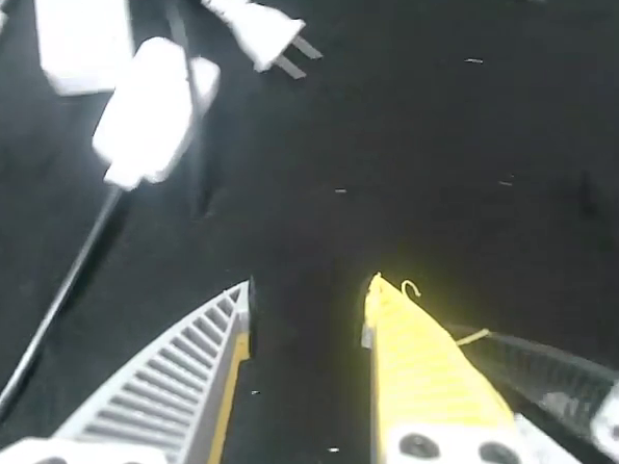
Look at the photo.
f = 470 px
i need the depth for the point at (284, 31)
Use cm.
19.7 cm
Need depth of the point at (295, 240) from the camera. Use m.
0.199 m
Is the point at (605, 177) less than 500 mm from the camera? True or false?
true
